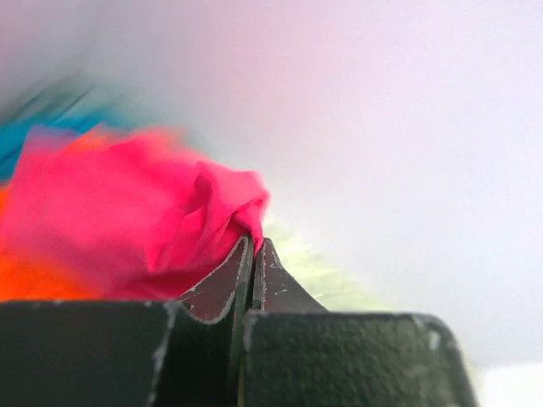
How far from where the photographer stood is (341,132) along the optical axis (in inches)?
19.29

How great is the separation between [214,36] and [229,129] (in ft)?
0.474

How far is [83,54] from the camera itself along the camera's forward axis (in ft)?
1.627

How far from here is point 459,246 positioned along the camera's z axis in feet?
1.976

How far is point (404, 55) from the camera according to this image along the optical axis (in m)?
0.389

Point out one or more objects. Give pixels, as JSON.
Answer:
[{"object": "crimson-pink t-shirt", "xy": [151, 219]}, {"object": "basket", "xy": [5, 147]}]

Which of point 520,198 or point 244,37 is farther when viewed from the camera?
point 520,198

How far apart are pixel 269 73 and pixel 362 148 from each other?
170 millimetres

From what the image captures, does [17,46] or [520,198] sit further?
[520,198]

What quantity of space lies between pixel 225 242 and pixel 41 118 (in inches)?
16.60

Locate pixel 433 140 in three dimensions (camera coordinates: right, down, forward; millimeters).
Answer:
(219, -85, 461)

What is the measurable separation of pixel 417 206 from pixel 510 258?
205 mm

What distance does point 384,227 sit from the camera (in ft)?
2.017

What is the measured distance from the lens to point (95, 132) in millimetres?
487

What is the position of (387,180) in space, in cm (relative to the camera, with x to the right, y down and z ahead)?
(18.1, -3.5, 53.3)

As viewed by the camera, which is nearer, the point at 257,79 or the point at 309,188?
the point at 257,79

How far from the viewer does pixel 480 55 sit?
0.369 m

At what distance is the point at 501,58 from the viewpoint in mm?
367
